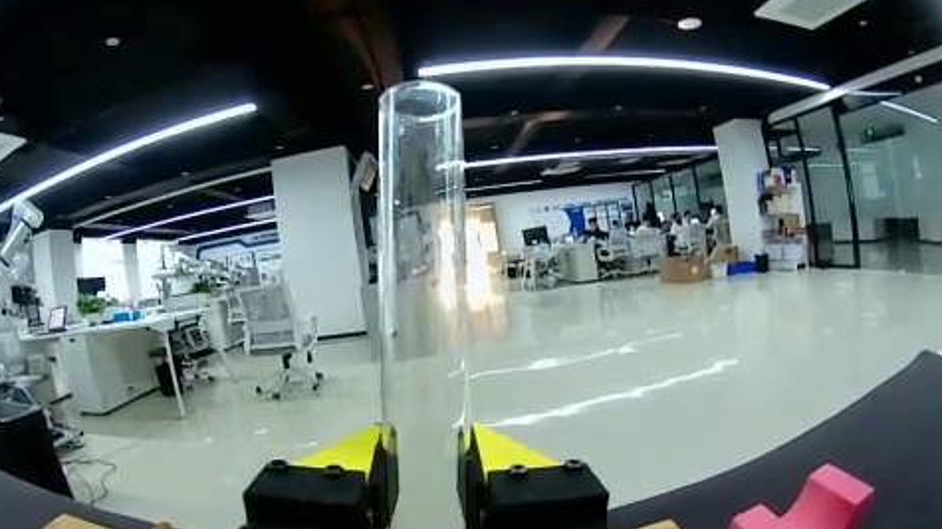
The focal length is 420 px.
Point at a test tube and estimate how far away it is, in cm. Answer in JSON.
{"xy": [425, 312], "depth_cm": 9.6}
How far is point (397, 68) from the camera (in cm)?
331.7
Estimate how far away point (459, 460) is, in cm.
9.4
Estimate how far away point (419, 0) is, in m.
2.63
